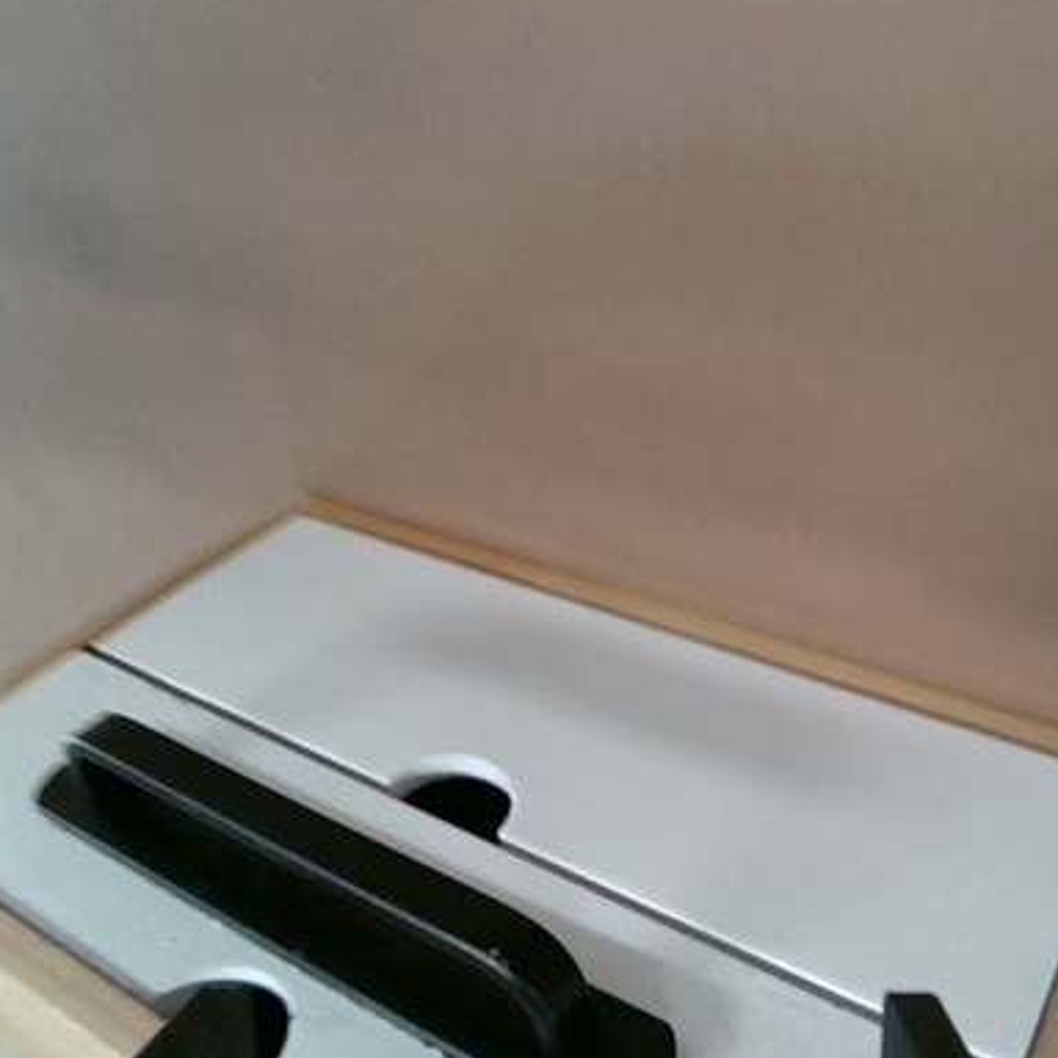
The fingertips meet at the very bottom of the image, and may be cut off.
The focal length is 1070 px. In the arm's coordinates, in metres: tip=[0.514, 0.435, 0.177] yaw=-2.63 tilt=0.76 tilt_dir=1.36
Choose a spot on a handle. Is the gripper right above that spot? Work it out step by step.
Handle: at (564, 1051)
Spot straight below the gripper: (949, 501)
Gap right in the image ≈ -0.019 m
Gap up in the image ≈ -0.055 m
Image right, in the arm's axes = (cos(yaw), sin(yaw)) = (cos(-2.63), sin(-2.63)) = (-0.872, -0.490)
Image up, in the arm's axes = (-sin(yaw), cos(yaw)) = (0.490, -0.872)
Move = gap right * image right + gap up * image up = -0.019 * (-0.872, -0.490) + (-0.055) * (0.490, -0.872) = (-0.010, 0.057) m
New position = tip + move = (0.514, 0.435) + (-0.010, 0.057) = (0.504, 0.492) m
Distance to move = sqrt((-0.010)^2 + 0.057^2) = 0.058 m
Lined up (within 0.02 m)? 0.058 >= 0.02, so no
